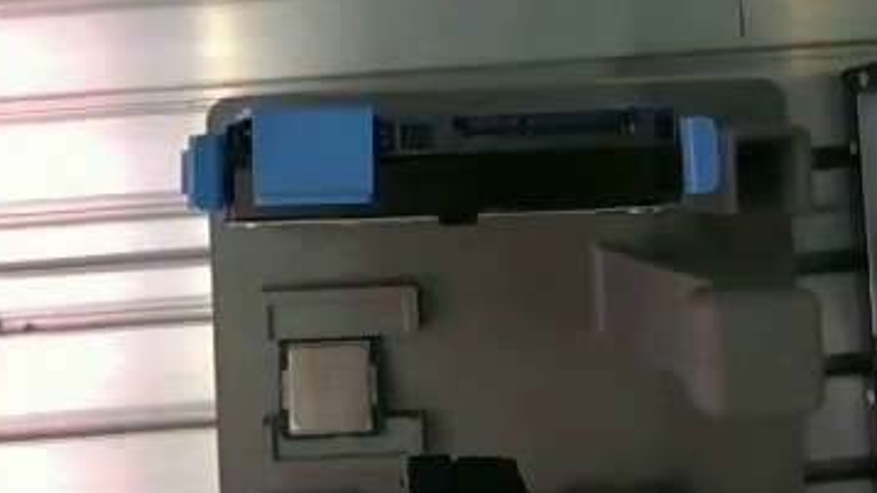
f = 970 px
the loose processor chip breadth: 3.4 cm
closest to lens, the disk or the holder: the disk
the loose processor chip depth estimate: 34.9 cm
